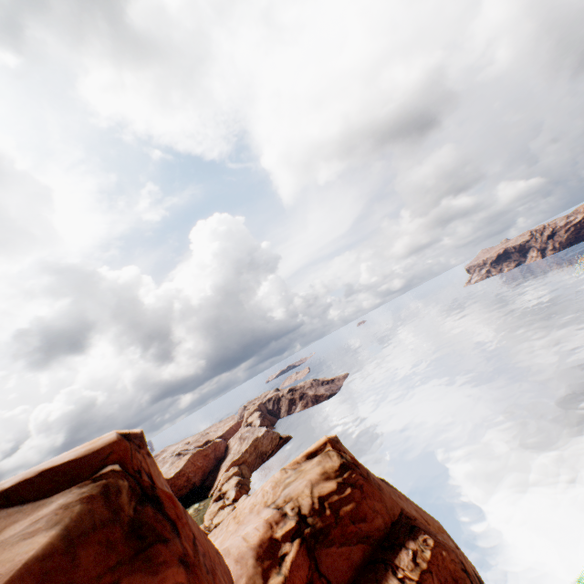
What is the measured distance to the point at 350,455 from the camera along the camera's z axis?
81.8 ft

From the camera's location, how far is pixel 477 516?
33594mm

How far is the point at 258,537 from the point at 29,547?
47.9 ft

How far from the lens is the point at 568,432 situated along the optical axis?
125 ft

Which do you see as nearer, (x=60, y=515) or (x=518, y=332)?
(x=60, y=515)

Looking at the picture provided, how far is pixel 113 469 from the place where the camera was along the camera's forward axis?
6.53 metres

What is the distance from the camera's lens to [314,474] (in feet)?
66.5

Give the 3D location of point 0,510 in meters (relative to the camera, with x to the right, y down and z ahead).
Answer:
(-5.33, 3.99, 5.34)

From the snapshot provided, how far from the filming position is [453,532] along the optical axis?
33.3 m

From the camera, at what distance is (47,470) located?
6348 mm

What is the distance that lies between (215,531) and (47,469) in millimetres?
18619

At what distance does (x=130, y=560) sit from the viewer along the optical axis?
194 inches

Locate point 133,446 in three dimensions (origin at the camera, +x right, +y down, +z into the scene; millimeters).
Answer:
(-4503, 4399, 8305)

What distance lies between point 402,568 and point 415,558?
2.92 feet

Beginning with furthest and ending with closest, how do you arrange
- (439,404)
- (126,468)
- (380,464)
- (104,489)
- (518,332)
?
(518,332) > (439,404) > (380,464) > (126,468) > (104,489)

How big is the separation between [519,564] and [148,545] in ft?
125

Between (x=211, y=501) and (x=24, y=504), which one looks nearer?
(x=24, y=504)

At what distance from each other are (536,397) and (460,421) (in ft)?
40.9

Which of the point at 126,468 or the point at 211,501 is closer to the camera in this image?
the point at 126,468

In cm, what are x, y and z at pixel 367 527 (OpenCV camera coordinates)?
(442, 1385, 1714)

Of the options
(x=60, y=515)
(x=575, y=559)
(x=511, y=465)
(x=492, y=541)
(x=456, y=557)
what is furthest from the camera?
(x=511, y=465)

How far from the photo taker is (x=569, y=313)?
236ft

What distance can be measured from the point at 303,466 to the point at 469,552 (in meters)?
23.9
